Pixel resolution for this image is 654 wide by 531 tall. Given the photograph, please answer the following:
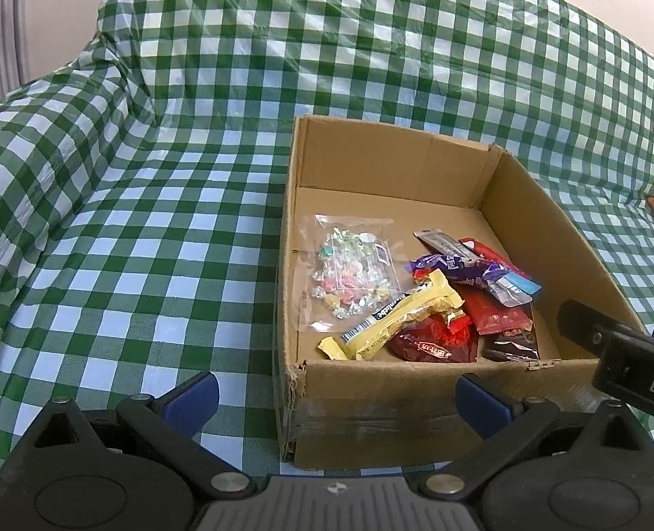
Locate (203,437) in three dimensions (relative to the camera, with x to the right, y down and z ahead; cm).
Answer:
(-9.4, 12.7, 24.0)

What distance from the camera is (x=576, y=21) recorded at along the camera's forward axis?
518 millimetres

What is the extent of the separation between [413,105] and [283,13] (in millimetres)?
292

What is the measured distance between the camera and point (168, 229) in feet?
1.382

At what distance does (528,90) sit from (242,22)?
56.1 centimetres

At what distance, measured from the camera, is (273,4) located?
20.28 inches

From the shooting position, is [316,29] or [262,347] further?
[316,29]

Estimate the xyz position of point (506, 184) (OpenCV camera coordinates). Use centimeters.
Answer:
(23.4, -11.0, 43.1)

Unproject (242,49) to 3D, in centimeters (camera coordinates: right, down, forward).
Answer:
(-15.0, -38.2, 55.0)

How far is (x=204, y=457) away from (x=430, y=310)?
9.81 inches

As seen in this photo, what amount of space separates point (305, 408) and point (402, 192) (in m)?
0.374

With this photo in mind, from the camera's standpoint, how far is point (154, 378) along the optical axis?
10.71 inches

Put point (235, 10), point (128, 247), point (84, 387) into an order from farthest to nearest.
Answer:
point (235, 10) > point (128, 247) > point (84, 387)

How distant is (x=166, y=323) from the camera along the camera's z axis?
0.317 m

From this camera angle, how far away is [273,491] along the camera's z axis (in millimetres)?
54

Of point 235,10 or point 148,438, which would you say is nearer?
point 148,438

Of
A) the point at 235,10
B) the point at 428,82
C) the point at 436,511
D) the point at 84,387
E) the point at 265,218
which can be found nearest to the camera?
the point at 436,511

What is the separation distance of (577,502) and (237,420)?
0.835ft

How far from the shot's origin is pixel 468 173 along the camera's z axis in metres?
0.455

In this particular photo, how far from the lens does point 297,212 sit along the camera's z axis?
428mm

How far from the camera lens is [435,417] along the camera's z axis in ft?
0.578

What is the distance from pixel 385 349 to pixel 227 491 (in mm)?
256

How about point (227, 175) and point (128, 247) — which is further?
point (227, 175)
